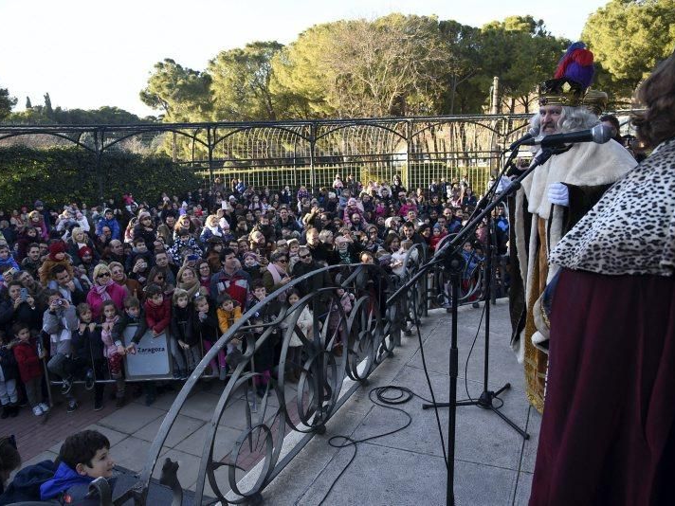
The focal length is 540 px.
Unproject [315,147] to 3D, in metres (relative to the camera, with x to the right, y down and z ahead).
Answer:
(-0.76, -3.58, 18.27)

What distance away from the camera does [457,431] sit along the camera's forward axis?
2.95 metres

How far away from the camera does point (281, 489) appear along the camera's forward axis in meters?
2.47

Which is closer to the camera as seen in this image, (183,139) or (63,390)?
(63,390)

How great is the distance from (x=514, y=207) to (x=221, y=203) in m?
12.0

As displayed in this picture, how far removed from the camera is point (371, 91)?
93.0 ft

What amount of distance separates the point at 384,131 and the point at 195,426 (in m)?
15.3

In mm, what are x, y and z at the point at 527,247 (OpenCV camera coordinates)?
(988, -27, 2836)

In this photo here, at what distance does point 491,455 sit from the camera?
2.72 meters

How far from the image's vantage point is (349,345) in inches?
129

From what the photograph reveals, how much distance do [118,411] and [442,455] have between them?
401 cm

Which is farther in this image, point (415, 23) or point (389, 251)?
point (415, 23)

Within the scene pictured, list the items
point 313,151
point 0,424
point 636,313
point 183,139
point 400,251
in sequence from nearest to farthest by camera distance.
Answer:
1. point 636,313
2. point 0,424
3. point 400,251
4. point 313,151
5. point 183,139

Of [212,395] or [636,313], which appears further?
[212,395]

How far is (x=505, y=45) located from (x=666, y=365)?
3240 centimetres

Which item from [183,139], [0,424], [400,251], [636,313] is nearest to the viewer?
[636,313]

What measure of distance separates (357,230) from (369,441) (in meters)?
7.47

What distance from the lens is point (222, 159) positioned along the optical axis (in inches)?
708

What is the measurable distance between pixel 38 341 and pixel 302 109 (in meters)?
29.3

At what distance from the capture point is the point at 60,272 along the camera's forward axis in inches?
248

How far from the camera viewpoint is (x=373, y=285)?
5233 mm

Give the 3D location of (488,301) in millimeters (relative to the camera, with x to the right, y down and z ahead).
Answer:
(877, 283, 3158)

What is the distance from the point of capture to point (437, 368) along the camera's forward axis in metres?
3.82
